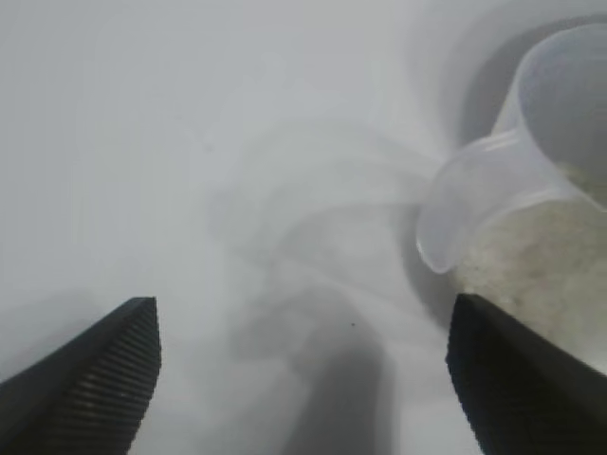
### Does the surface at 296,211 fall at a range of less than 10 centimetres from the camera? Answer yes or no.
No.

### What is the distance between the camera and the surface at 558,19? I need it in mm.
It's about 271 millimetres away.

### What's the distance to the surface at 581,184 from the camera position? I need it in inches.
Somewhere near 6.8 inches.

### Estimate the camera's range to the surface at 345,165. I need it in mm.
The camera is 206 millimetres from the surface at 345,165.

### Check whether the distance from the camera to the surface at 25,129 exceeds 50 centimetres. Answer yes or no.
No.

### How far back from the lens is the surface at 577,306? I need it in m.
I'd estimate 0.152 metres.

